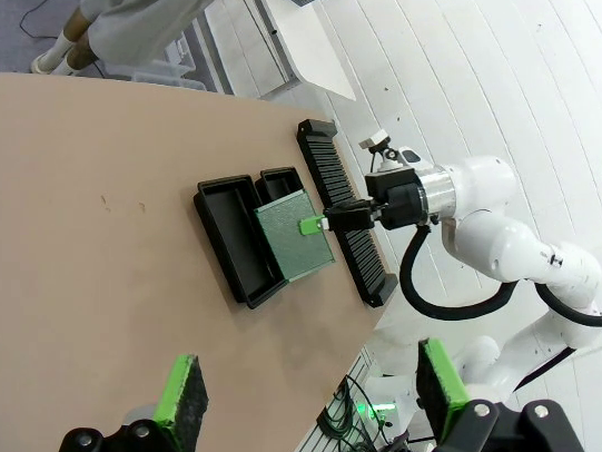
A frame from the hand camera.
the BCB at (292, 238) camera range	577 mm.
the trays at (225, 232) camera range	600 mm.
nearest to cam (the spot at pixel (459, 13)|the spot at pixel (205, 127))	The spot at pixel (205, 127).
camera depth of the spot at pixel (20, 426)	252 mm.
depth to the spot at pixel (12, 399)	257 mm.
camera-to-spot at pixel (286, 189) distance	798 mm.
